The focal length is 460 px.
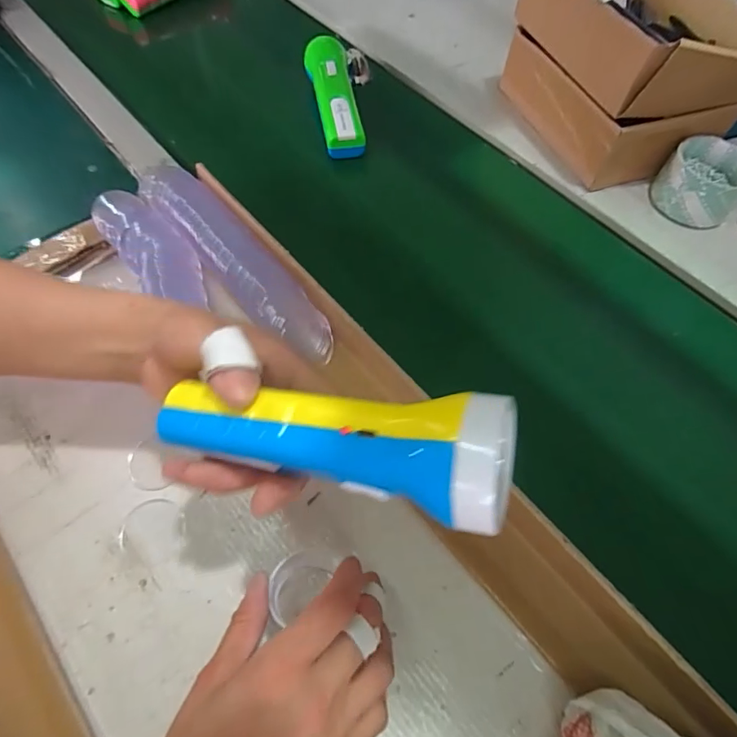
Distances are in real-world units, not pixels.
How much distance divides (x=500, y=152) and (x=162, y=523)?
1.711 feet

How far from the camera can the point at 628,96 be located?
1.390 ft

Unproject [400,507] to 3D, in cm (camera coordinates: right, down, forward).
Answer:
(2.4, 10.1, 33.6)

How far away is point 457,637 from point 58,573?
274 mm

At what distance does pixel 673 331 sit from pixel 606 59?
26.4 centimetres

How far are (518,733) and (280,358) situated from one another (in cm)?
26.4

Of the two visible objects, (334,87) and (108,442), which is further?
(334,87)

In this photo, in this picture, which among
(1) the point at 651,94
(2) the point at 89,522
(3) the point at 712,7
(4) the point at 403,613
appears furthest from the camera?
(3) the point at 712,7

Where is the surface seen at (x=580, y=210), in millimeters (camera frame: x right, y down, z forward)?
(229, -170, 492)

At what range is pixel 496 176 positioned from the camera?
0.52 m

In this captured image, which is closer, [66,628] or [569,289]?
[66,628]

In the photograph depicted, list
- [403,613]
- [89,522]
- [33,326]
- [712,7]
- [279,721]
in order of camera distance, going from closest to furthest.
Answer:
1. [279,721]
2. [33,326]
3. [403,613]
4. [89,522]
5. [712,7]

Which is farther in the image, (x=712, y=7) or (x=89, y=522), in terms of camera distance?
(x=712, y=7)

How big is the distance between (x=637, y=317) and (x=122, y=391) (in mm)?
458

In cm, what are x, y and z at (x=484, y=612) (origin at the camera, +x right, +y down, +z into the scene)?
(7.7, 16.2, 30.4)

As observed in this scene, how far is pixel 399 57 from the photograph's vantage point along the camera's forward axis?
636 mm

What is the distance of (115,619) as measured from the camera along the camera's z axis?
0.31 m

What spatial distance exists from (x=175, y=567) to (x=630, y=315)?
43.5 centimetres

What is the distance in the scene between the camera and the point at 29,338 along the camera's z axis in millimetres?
274

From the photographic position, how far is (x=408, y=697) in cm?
28.5

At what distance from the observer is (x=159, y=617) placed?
0.31 metres

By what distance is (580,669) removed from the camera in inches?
11.22

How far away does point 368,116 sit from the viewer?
0.59 metres
